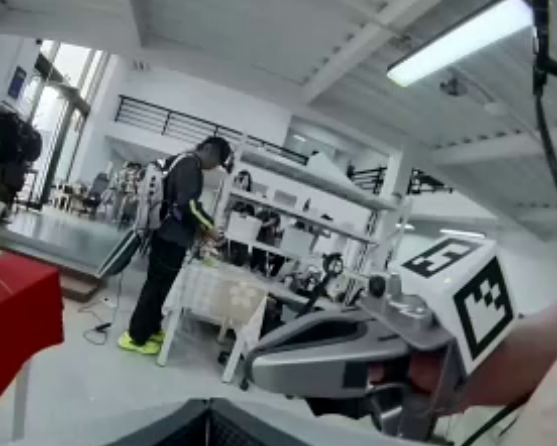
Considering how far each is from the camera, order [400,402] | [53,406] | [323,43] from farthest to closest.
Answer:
1. [323,43]
2. [53,406]
3. [400,402]

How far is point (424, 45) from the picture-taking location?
72.40 inches

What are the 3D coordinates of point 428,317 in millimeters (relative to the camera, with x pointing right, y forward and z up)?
(105, 202, -63)

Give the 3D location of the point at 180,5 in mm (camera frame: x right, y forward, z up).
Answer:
(-797, 2409, 2026)

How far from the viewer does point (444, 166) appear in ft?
13.50

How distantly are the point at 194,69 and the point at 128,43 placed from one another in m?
0.79

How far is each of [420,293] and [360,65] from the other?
3.13 metres

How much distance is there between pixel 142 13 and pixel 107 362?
312.9 cm

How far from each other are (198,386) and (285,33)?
3.04 metres

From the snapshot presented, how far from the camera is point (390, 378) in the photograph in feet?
0.66

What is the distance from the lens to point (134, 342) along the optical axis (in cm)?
201.6

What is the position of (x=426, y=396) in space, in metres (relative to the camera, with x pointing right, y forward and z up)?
(0.113, 0.200, -0.122)

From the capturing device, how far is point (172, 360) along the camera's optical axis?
6.789 ft

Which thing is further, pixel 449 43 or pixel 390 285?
pixel 449 43

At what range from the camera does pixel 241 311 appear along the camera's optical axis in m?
2.01

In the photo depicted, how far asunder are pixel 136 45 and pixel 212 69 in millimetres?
893

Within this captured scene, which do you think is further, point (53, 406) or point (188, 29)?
point (188, 29)

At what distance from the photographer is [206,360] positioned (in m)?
2.27

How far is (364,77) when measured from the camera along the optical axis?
3013mm

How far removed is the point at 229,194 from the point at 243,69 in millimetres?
1550

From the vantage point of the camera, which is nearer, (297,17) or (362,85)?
(297,17)

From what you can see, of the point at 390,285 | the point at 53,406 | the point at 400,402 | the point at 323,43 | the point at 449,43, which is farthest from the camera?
the point at 323,43

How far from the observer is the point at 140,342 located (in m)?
2.03
